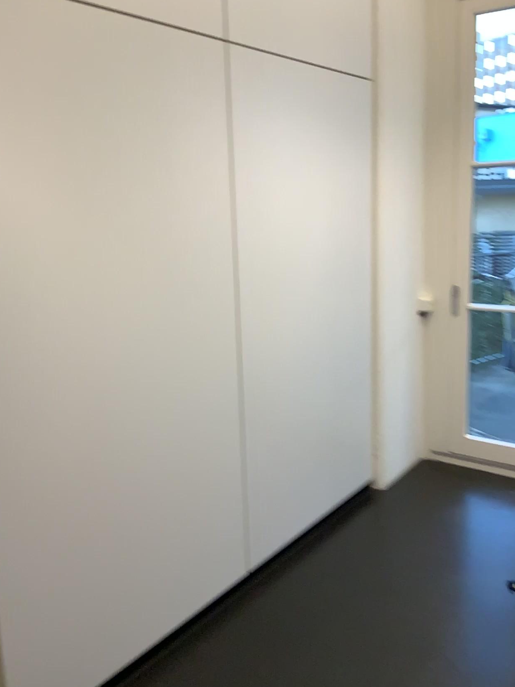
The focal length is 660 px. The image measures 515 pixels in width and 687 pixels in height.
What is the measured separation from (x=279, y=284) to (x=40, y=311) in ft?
3.87

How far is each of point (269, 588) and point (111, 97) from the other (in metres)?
1.97

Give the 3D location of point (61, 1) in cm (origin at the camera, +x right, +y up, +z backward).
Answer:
(-54, 94, -180)

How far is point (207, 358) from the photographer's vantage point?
8.13ft

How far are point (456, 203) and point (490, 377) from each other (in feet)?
4.09

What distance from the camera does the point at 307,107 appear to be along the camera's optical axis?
2.82 metres

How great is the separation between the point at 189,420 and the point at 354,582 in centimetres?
103

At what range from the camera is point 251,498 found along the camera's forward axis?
9.17 feet

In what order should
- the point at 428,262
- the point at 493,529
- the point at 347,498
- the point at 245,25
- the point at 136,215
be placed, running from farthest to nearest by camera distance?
the point at 428,262
the point at 347,498
the point at 493,529
the point at 245,25
the point at 136,215

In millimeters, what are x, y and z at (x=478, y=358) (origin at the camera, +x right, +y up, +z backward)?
(1424, -97, -4235)

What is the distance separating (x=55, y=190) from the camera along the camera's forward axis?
1839mm

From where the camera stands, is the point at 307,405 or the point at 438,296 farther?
the point at 438,296

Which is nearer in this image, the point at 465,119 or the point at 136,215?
the point at 136,215

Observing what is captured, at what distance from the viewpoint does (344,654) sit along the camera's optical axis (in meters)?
2.33

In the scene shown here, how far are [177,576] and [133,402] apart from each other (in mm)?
743

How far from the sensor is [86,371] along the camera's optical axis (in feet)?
6.59

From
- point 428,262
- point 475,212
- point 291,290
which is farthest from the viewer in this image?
point 475,212

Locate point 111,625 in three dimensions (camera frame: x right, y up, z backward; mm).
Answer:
(-479, -927, -2217)

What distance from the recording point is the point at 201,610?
256cm

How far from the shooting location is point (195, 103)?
2.28 metres

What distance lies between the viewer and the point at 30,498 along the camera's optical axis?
188cm

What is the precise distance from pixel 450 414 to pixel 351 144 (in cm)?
170
